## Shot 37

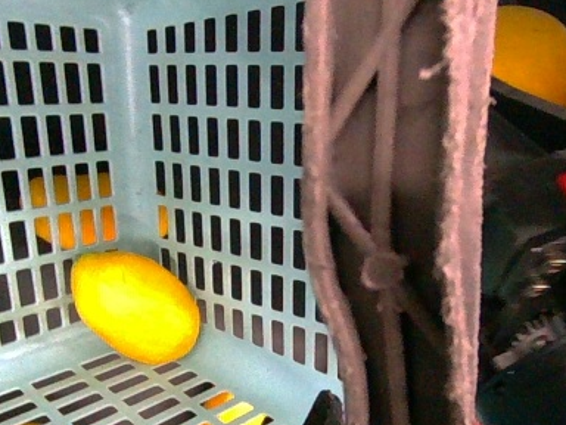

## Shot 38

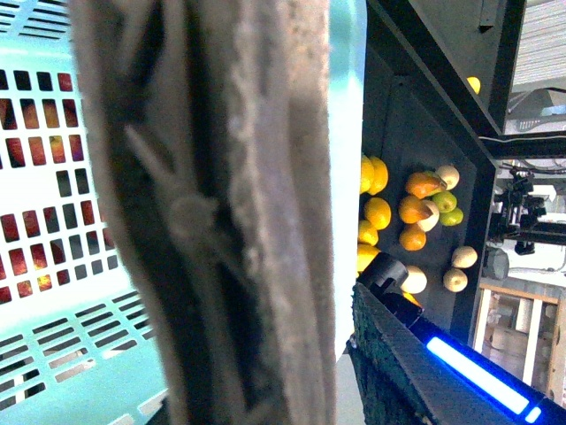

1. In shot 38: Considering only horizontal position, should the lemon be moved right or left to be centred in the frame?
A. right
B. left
B
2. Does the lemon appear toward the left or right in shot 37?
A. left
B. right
A
